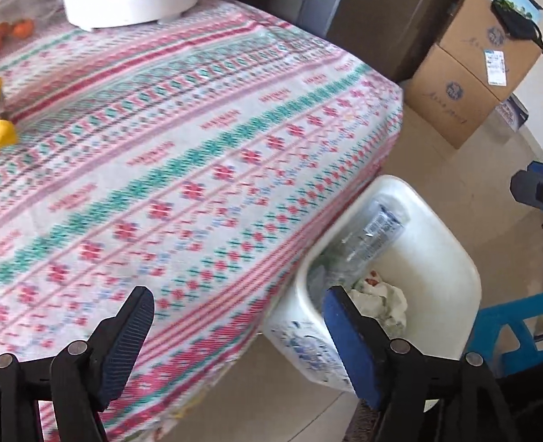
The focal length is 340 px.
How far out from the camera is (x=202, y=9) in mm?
348

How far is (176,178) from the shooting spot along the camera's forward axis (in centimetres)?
20.4

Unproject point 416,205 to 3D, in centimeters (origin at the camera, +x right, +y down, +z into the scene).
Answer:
(19.7, -2.0, 34.7)

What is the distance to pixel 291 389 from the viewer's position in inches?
17.19

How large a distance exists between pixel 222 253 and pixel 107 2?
343mm

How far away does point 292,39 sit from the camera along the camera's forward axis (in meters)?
0.353

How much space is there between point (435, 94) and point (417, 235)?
880 mm

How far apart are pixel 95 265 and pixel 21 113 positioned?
0.665 ft

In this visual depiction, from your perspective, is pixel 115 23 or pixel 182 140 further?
pixel 115 23

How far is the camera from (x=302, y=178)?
231 millimetres

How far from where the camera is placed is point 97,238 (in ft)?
0.544

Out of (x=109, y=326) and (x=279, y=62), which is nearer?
(x=109, y=326)

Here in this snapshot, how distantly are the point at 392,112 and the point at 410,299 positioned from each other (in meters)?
0.310

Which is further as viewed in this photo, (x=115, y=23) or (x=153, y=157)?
(x=115, y=23)

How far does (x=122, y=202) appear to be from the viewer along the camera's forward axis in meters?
0.183

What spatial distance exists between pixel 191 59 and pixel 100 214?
21.2cm

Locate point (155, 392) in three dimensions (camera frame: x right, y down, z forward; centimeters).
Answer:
(-6.9, 10.8, 14.4)

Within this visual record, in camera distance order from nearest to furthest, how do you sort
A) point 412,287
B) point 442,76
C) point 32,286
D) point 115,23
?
point 32,286 < point 115,23 < point 412,287 < point 442,76

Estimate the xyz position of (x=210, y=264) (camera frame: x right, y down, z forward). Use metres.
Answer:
(-0.039, 0.028, 0.181)

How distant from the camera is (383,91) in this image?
31.5 centimetres

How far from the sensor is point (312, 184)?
23.1 cm

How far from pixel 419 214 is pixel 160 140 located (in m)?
0.329

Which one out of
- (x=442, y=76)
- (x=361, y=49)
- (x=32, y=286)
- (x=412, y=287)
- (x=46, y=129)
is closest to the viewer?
(x=32, y=286)
